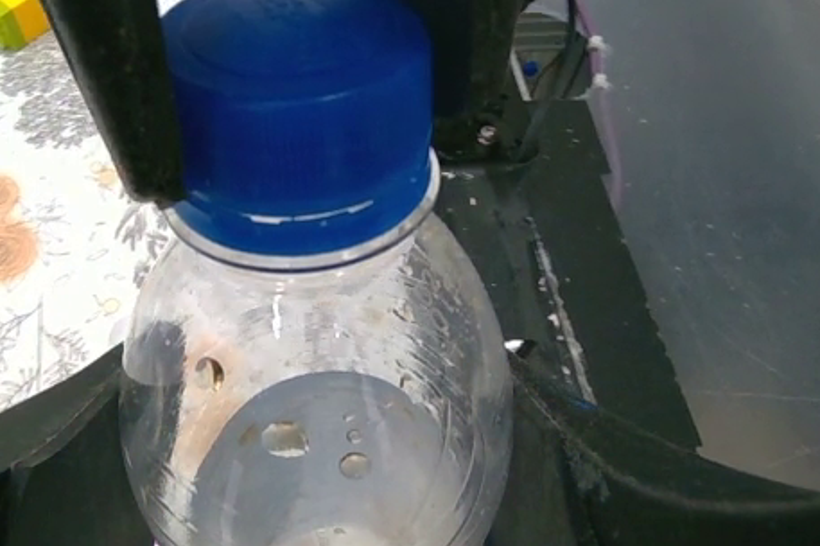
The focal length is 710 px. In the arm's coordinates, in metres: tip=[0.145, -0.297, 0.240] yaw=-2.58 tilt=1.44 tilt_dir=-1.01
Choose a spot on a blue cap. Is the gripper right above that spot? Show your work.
Blue cap: pixel (302, 70)
Going straight down, the gripper lands at: (320, 343)
Gap right in the image: about -0.005 m
Gap up in the image: about -0.015 m, ignoring height (the point only appears above the landing spot because of the viewpoint)
Image right, in the arm's axes = (cos(yaw), sin(yaw)) = (cos(-2.58), sin(-2.58)) = (-0.846, -0.533)
Image up, in the arm's axes = (-sin(yaw), cos(yaw)) = (0.533, -0.846)
Move = gap right * image right + gap up * image up = -0.005 * (-0.846, -0.533) + (-0.015) * (0.533, -0.846) = (-0.004, 0.015) m
Goal = tip + move = (0.145, -0.297) + (-0.004, 0.015) = (0.141, -0.282) m
Distance to move = sqrt((-0.004)^2 + 0.015^2) = 0.016 m
Lined up (within 0.02 m)? 0.016 < 0.02, so yes
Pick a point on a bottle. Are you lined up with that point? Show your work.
Bottle: pixel (318, 394)
Going straight down, the gripper lands at: (320, 343)
Gap right in the image: about -0.002 m
Gap up in the image: about -0.033 m
Image right, in the arm's axes = (cos(yaw), sin(yaw)) = (cos(-2.58), sin(-2.58)) = (-0.846, -0.533)
Image up, in the arm's axes = (-sin(yaw), cos(yaw)) = (0.533, -0.846)
Move = gap right * image right + gap up * image up = -0.002 * (-0.846, -0.533) + (-0.033) * (0.533, -0.846) = (-0.016, 0.029) m
Goal = tip + move = (0.145, -0.297) + (-0.016, 0.029) = (0.129, -0.268) m
Distance to move = sqrt((-0.016)^2 + 0.029^2) = 0.033 m
Lined up (within 0.02 m)? 0.033 >= 0.02, so no
